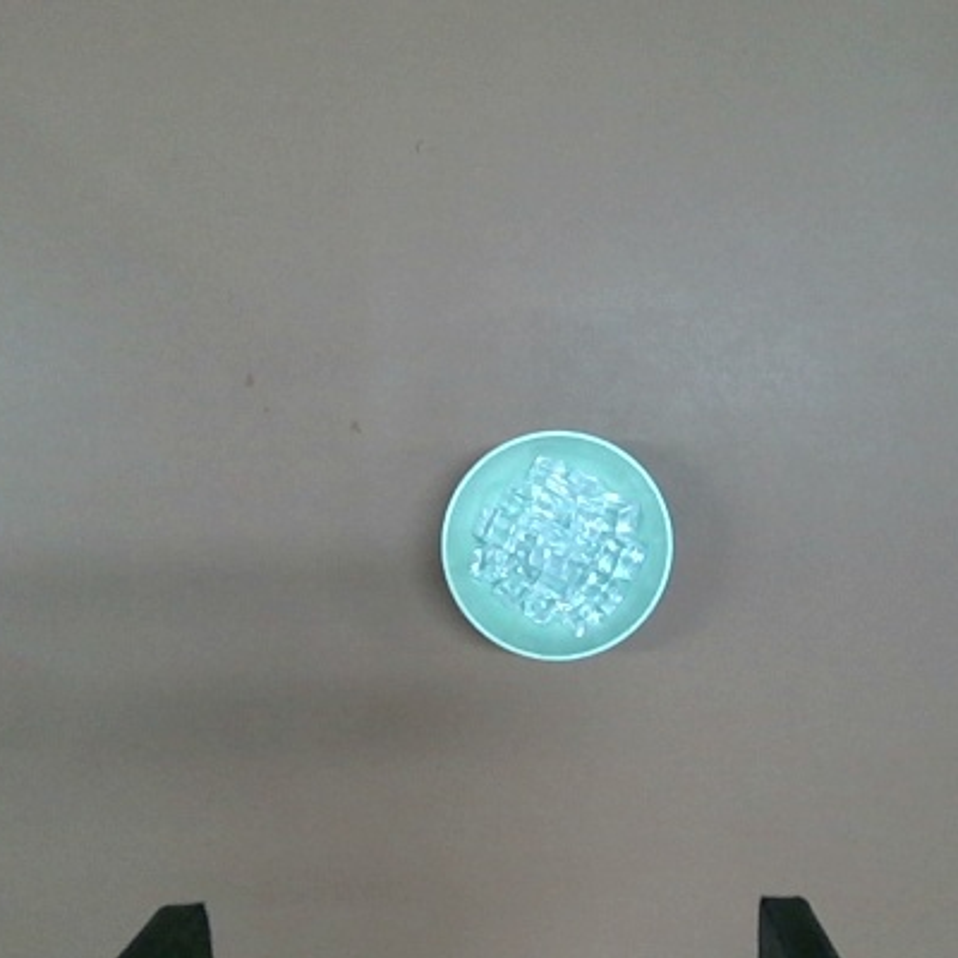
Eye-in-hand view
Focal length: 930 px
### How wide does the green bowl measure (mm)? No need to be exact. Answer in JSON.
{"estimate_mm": 136}

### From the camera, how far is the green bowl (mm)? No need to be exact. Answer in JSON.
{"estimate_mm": 552}

